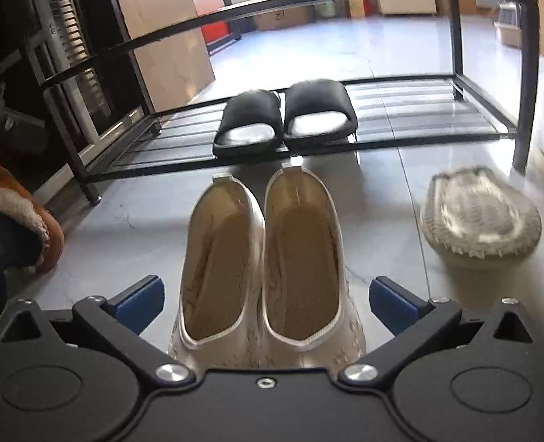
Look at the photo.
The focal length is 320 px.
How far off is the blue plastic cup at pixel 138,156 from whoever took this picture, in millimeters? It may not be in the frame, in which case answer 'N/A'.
N/A
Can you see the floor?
Yes
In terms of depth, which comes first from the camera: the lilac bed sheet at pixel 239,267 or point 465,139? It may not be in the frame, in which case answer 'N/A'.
N/A
